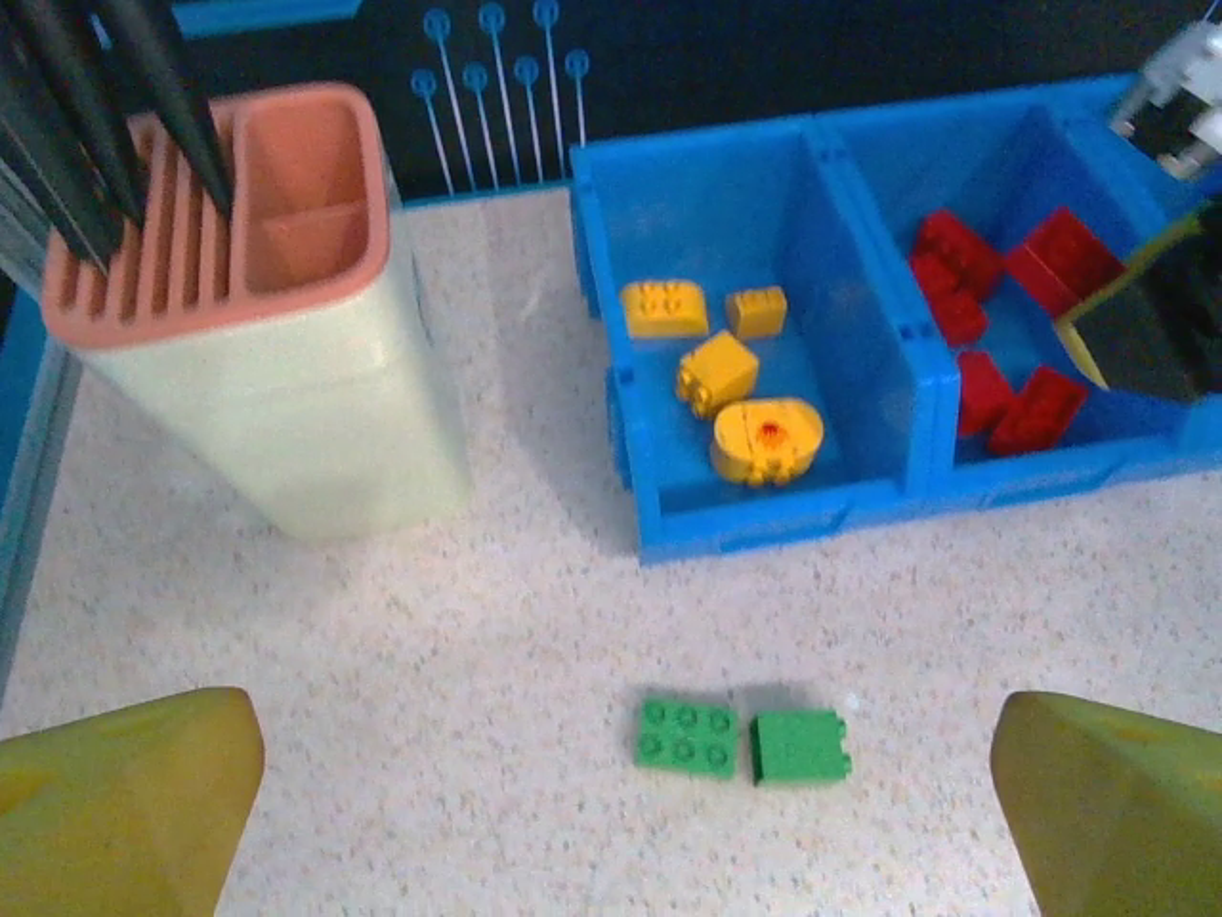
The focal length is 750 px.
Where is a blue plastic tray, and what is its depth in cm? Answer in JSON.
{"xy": [808, 205], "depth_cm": 45.2}
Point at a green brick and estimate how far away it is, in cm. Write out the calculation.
Location: (680, 736)
Endpoints: (637, 731), (736, 745)
Apparent span = √((736 - 637)² + (745 - 731)²) = 100 px
Real span ≈ 4.9 cm
Distance from the camera = focal length · real span / apparent span = 750 · 4.9 / 100 = 36.8 cm
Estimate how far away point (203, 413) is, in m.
0.313
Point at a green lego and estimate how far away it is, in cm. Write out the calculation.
Location: (795, 744)
Endpoints: (751, 747), (841, 747)
Apparent span = 841 - 751 = 90 px
Real span ≈ 4.2 cm
Distance from the camera = focal length · real span / apparent span = 750 · 4.2 / 90 = 35.0 cm
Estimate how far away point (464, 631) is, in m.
0.416
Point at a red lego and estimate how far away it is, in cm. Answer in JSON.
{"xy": [1062, 266], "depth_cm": 34.6}
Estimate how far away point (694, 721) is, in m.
0.370
